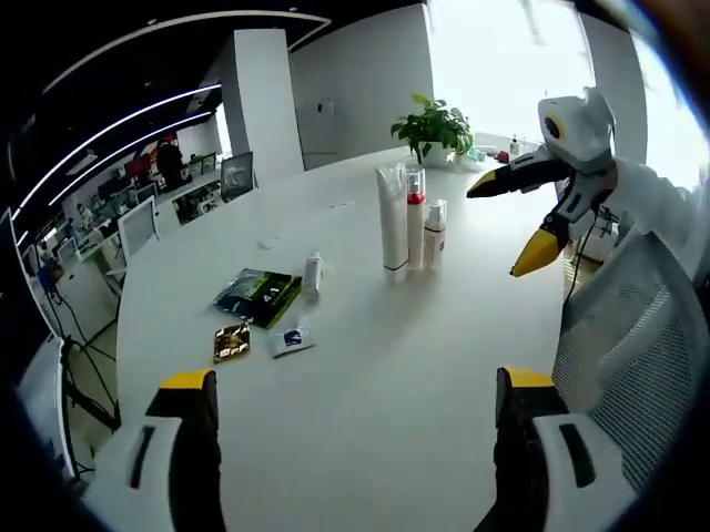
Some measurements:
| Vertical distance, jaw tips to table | 13 cm. |
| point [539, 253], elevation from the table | 15 cm. |
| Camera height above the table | 24 cm. |
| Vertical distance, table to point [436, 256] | 4 cm. |
